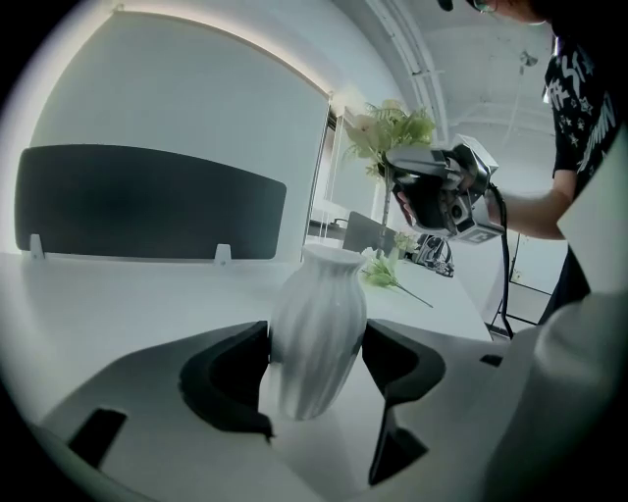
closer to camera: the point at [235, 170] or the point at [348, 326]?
the point at [348, 326]
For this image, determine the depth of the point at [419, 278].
~646 millimetres
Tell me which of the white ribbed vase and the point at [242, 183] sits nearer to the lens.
the white ribbed vase
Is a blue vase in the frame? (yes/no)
no
